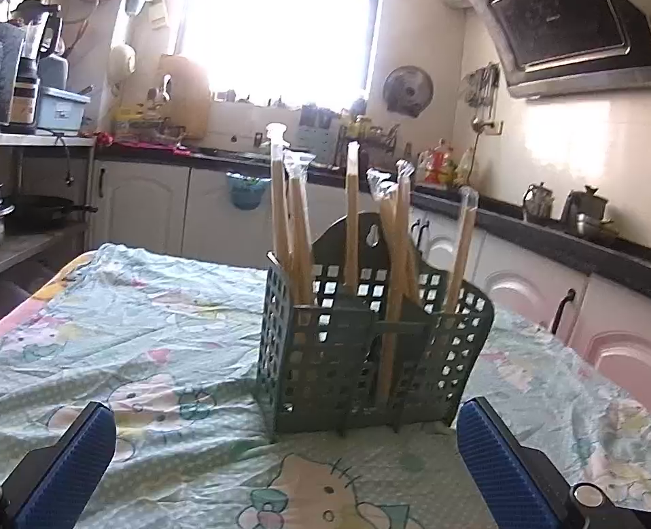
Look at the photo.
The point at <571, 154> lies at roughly 139.7 centimetres from the camera.
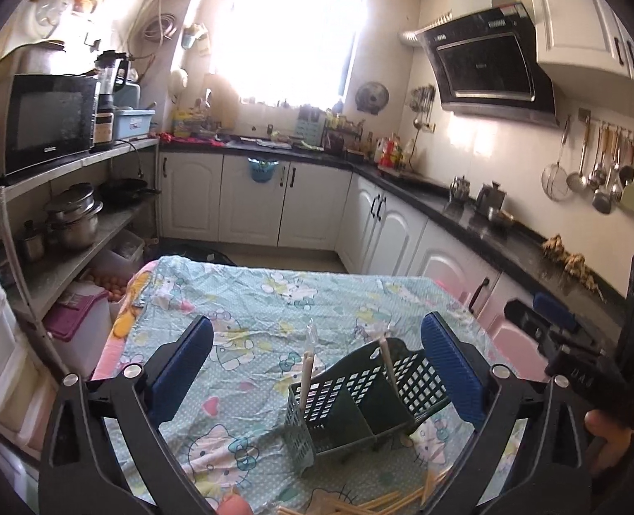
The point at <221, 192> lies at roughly 146.9 centimetres from the camera.
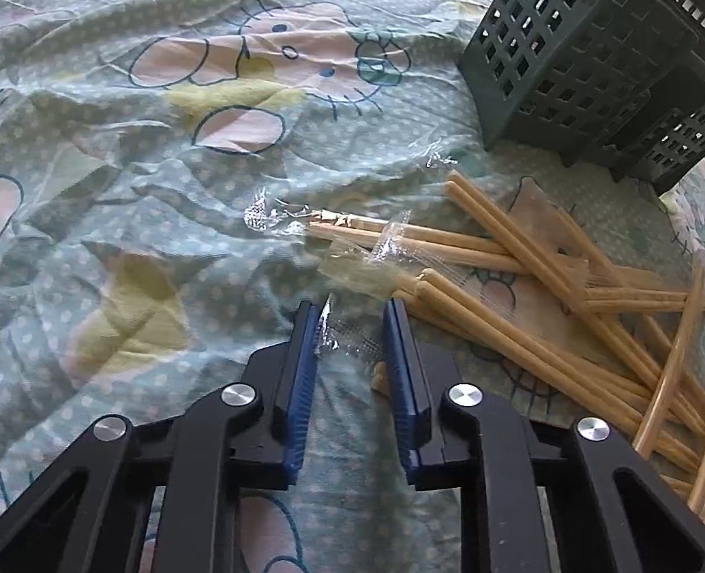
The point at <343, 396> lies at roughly 11.6 centimetres from the camera.
